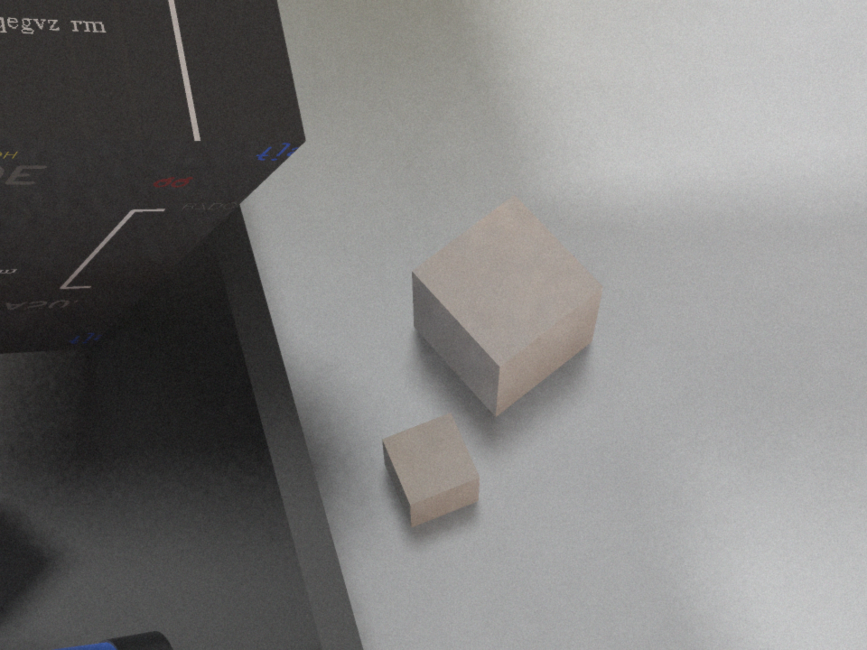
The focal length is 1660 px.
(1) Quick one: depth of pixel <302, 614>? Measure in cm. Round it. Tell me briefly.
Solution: Around 57 centimetres.
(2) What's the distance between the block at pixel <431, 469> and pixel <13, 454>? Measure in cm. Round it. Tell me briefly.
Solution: approx 15 centimetres
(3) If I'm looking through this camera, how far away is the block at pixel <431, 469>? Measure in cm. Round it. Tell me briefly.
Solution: 57 centimetres.
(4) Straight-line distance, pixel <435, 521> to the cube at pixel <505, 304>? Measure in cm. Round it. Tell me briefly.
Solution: It's about 8 centimetres.
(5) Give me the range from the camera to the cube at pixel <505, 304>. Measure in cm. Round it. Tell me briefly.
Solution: I'd say 57 centimetres.
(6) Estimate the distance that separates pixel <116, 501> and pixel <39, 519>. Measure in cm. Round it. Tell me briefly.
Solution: Close to 3 centimetres.
